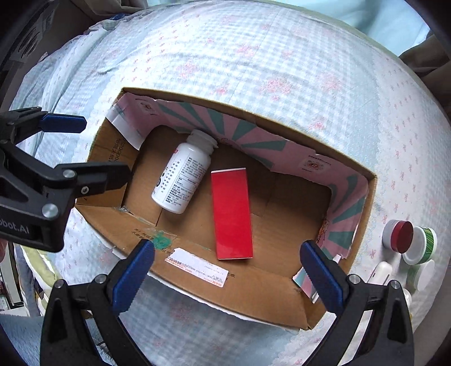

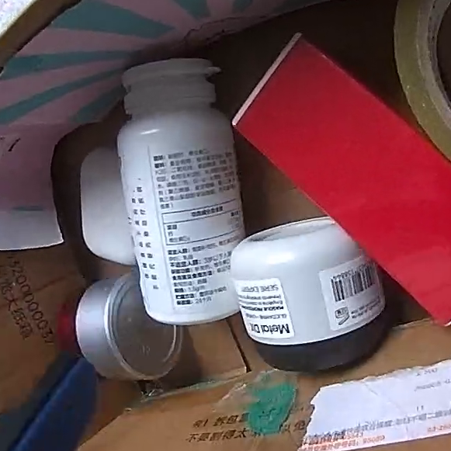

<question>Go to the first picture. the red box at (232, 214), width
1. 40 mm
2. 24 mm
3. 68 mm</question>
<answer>1</answer>
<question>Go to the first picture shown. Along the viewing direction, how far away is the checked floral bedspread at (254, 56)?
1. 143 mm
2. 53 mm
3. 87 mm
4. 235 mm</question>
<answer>4</answer>
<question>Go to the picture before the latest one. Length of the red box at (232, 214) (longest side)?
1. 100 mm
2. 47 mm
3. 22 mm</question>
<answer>1</answer>
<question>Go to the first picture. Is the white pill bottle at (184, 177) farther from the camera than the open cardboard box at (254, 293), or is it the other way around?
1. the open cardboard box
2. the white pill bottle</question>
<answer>2</answer>
